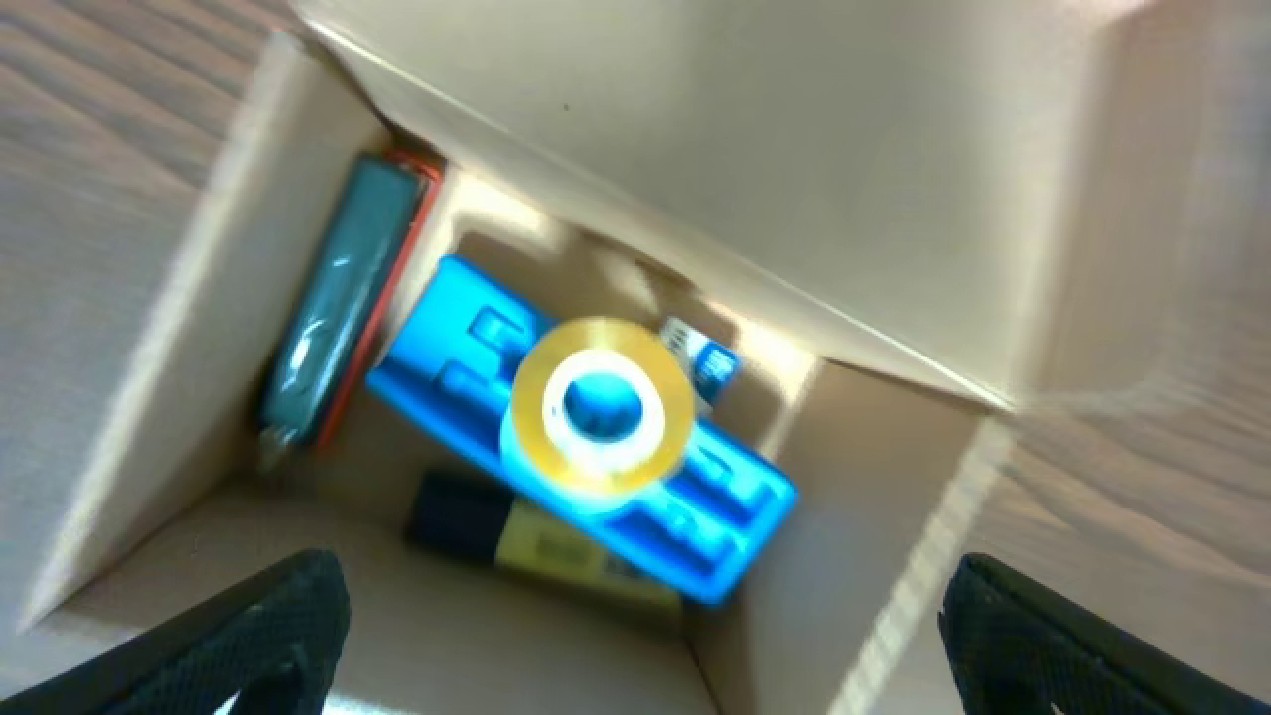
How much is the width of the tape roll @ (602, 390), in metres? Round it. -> 0.05 m
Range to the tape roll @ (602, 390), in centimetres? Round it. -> 20 cm
